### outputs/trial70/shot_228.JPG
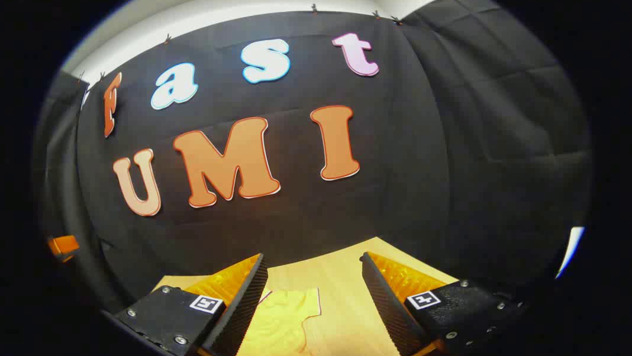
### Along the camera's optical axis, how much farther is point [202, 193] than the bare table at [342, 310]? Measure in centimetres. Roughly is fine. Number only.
18

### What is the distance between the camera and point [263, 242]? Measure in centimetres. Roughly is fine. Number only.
67

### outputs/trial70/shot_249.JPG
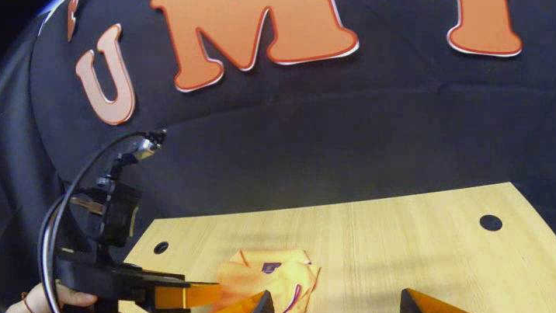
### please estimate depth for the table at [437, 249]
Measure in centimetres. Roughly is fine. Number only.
35

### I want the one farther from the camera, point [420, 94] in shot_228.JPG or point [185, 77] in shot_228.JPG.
point [420, 94] in shot_228.JPG

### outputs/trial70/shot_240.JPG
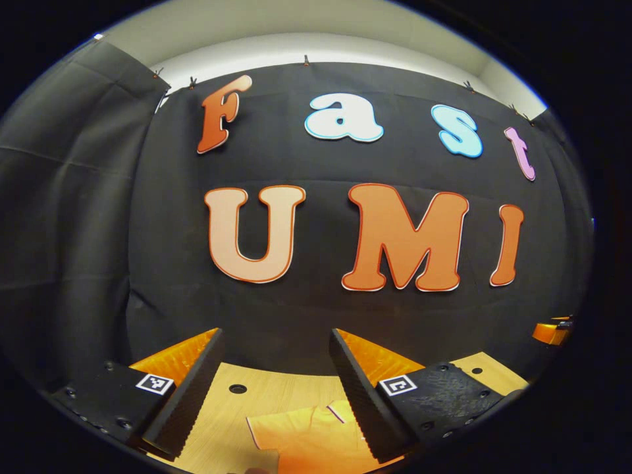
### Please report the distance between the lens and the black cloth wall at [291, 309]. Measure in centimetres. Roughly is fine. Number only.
58

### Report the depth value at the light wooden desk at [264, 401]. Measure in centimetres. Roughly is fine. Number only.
42

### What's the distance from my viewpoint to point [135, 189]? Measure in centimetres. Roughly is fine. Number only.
55

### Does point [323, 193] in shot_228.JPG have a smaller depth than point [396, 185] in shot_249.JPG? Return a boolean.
False

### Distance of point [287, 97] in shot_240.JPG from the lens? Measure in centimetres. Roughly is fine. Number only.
60

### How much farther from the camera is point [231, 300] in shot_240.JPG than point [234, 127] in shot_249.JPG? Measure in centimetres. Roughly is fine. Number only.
11

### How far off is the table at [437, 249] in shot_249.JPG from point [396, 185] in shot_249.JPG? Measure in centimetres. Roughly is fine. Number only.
19

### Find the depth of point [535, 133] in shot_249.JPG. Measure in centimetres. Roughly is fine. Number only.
31

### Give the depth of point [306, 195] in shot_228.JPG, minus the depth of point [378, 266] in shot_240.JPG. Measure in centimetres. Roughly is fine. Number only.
13

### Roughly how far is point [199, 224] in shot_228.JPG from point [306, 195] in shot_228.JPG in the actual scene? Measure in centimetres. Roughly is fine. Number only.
42

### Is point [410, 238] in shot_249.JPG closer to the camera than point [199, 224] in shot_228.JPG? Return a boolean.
True

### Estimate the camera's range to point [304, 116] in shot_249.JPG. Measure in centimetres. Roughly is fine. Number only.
45

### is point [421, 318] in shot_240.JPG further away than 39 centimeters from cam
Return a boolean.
True

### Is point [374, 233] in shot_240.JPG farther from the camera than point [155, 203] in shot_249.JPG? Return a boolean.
False

